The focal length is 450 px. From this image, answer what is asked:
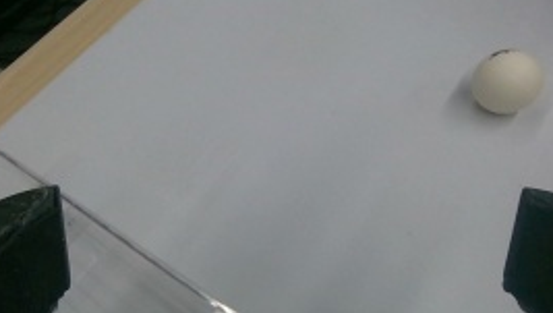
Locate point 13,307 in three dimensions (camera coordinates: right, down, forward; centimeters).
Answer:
(-4.1, 2.3, 6.6)

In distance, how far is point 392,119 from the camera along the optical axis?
0.32 meters

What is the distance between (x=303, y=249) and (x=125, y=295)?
0.11 meters

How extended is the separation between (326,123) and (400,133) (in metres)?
0.05

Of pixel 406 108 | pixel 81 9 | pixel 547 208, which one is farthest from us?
pixel 81 9

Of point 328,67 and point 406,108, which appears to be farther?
point 328,67

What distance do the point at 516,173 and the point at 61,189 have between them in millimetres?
316

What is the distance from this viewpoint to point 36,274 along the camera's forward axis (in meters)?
0.07

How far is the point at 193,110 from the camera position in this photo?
35.3 cm

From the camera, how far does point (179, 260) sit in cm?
28.0

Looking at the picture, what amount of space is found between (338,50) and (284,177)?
4.94 inches

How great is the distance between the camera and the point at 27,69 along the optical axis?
1.450 feet

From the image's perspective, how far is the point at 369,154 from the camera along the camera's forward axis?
0.31 meters

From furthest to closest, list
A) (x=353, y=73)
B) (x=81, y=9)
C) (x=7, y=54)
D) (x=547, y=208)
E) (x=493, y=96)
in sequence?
(x=7, y=54), (x=81, y=9), (x=353, y=73), (x=493, y=96), (x=547, y=208)

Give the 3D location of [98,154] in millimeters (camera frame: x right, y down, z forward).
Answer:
(-139, -2, 342)

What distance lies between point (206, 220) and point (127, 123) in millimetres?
119

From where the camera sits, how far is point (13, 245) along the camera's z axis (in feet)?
0.22

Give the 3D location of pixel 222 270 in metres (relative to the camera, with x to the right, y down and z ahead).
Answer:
(-0.033, 0.070, 0.272)

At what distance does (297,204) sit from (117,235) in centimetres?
12.3

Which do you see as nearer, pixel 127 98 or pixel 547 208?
pixel 547 208

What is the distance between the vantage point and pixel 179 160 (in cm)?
32.7

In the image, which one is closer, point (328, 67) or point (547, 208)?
point (547, 208)

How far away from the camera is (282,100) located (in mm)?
346
